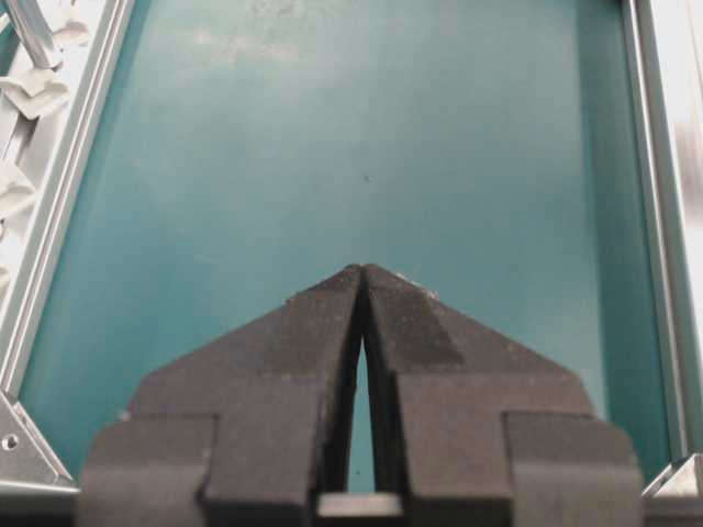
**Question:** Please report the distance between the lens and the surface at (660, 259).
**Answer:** 27.9 cm

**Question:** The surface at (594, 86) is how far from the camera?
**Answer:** 32.8 cm

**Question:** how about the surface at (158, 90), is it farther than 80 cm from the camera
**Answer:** no

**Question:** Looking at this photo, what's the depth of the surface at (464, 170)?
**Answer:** 30.3 cm

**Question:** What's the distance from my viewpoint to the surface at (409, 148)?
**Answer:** 30.7 cm

